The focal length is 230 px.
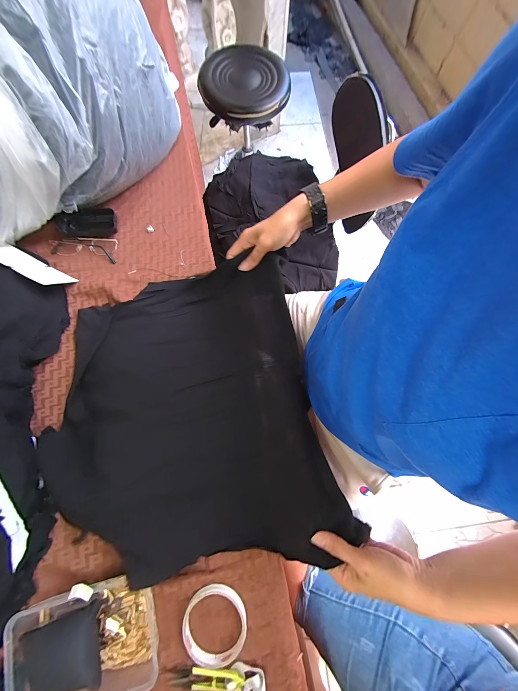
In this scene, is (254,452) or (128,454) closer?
(128,454)

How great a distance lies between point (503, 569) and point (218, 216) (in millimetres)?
811

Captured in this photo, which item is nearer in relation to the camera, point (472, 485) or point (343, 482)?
point (472, 485)

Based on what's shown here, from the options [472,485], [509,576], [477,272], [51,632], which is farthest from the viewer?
[51,632]

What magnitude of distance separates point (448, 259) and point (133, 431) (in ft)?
1.399

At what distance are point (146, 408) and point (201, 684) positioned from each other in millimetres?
363

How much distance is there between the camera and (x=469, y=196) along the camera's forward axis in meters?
0.180

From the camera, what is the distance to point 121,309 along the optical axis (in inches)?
16.98

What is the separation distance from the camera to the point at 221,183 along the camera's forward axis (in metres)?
0.635

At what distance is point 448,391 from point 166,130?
674 millimetres

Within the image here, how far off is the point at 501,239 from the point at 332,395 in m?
0.291

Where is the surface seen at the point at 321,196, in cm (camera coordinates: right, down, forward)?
(9.4, -22.6, 35.6)

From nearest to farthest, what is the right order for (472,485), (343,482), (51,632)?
(472,485)
(51,632)
(343,482)

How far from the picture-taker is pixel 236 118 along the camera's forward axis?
790 mm

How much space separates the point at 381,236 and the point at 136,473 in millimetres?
1418

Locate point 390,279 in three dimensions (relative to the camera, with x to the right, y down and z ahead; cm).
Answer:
(14.0, -6.9, 24.8)

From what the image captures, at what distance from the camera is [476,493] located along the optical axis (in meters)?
0.205

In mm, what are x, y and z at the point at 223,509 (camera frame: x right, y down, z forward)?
(-51, 238, 340)

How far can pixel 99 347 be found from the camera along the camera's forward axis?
0.406 meters

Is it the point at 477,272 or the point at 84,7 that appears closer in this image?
the point at 477,272

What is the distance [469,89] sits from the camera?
189mm

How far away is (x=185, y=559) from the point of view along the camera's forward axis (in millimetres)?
326

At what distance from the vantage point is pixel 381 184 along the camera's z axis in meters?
0.355
